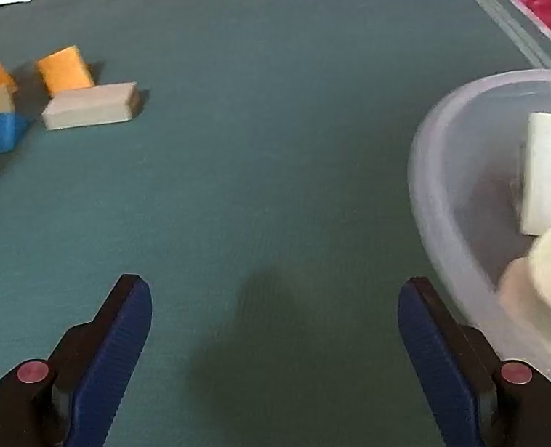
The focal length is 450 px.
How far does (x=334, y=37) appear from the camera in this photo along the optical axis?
344 millimetres

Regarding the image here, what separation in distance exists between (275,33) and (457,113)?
20.7cm

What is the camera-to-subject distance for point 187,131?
0.855 feet

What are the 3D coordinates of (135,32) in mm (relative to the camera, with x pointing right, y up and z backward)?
(-132, 176, -378)

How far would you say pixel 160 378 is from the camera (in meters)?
0.155

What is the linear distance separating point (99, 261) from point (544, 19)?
0.741 metres

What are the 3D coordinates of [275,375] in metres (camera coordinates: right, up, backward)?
(0.000, -0.055, -0.155)

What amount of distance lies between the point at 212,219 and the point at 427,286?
4.91 inches

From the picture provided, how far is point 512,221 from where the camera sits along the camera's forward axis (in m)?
0.195

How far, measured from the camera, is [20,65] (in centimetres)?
35.1

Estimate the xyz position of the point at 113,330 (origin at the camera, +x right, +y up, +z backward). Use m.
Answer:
(-0.035, -0.024, -0.091)

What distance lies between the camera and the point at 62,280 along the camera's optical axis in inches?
7.31

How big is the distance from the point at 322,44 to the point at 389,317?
0.244m

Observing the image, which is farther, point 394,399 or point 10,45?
point 10,45

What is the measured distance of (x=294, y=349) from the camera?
0.531 ft

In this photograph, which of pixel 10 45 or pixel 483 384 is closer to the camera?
pixel 483 384

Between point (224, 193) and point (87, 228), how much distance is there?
71 millimetres

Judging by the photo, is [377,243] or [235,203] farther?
[235,203]

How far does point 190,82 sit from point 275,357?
0.214 m

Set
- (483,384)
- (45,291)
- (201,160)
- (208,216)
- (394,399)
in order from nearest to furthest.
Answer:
(483,384) → (394,399) → (45,291) → (208,216) → (201,160)

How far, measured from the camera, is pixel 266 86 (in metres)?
0.291

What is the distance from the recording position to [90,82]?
0.985 feet

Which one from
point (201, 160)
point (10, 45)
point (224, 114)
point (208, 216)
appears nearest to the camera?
point (208, 216)
